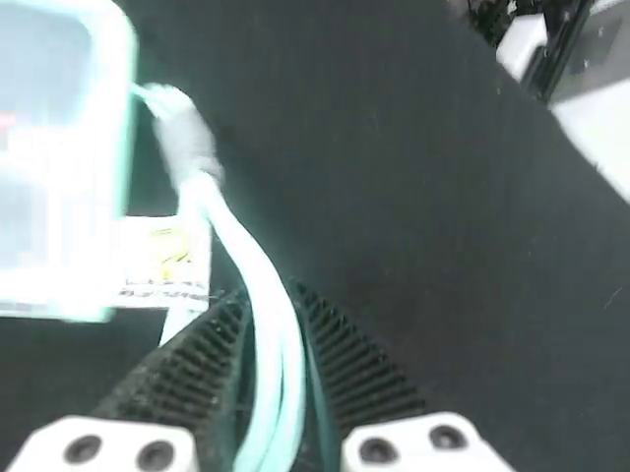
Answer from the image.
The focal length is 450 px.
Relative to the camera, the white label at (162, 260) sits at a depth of 17 cm.
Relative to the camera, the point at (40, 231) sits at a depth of 16 cm.
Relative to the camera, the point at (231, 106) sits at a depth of 20 cm.
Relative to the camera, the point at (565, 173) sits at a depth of 26 cm.
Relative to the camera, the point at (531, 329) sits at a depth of 25 cm.
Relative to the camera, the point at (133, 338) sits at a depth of 17 cm.
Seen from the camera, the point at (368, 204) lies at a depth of 22 cm.
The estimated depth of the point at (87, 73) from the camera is 17 cm.
